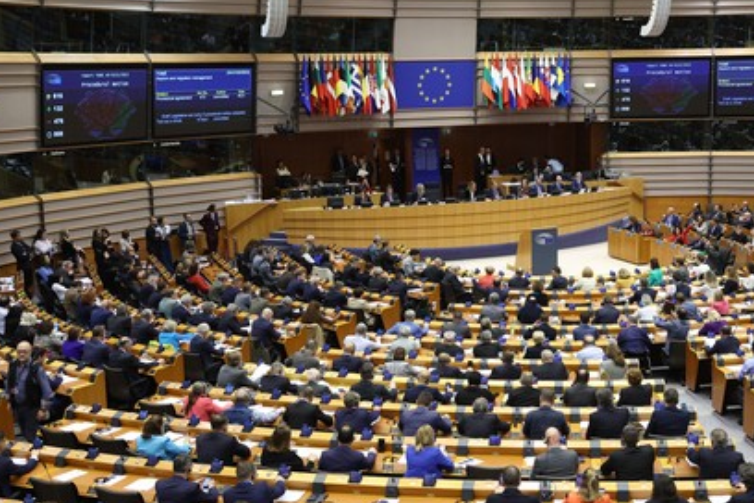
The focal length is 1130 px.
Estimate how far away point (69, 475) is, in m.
12.03
